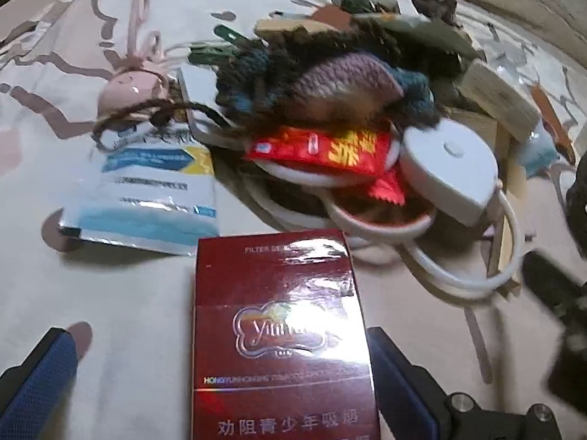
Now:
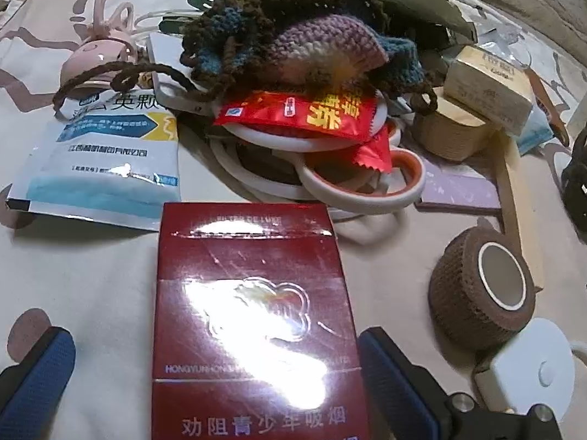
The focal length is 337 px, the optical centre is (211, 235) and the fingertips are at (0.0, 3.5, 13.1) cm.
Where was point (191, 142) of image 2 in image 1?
[225, 175]
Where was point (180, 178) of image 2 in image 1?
[218, 210]
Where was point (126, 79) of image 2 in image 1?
[163, 114]
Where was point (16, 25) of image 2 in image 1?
[47, 50]
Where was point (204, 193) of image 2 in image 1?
[239, 224]
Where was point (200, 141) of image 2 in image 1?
[233, 175]
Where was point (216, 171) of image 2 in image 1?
[248, 203]
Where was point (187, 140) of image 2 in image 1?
[221, 174]
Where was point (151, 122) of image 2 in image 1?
[189, 157]
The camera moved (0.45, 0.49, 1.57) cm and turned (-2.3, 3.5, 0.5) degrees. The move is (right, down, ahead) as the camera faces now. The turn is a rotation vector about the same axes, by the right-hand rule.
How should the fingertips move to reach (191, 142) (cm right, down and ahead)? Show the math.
In image 1: (225, 175)
Lens distortion: too large to triangulate
Depth ≈ 15.1 cm
Right of the camera = (x - centre x) * depth / focal length = (191 - 211) * 15.1 / 337 = -0.9 cm
Down from the camera = (y - centre y) * depth / focal length = (142 - 235) * 15.1 / 337 = -4.2 cm
From the fingertips = (right, down, depth) - fingertips = (-0.9, -4.2, 15.1) - (0.0, 3.5, 13.1) = (-0.9, -7.7, 2.0) cm
Between the fingers? no
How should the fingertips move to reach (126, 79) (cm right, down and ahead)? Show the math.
In image 1: (163, 114)
Lens distortion: too large to triangulate
Depth ≈ 14.4 cm
Right of the camera ≈ -4.0 cm
Down from the camera ≈ -7.4 cm
From the fingertips = (right, down, depth) - fingertips = (-4.0, -7.4, 14.4) - (0.0, 3.5, 13.1) = (-4.0, -10.9, 1.3) cm
Between the fingers? no
